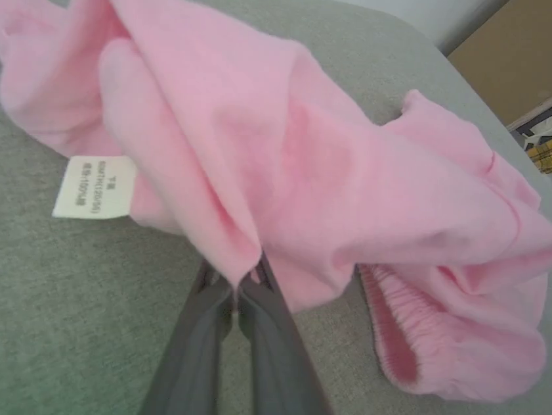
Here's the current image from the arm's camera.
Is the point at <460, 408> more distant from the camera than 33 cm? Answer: No.
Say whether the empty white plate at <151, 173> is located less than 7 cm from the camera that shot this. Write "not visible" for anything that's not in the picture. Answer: not visible
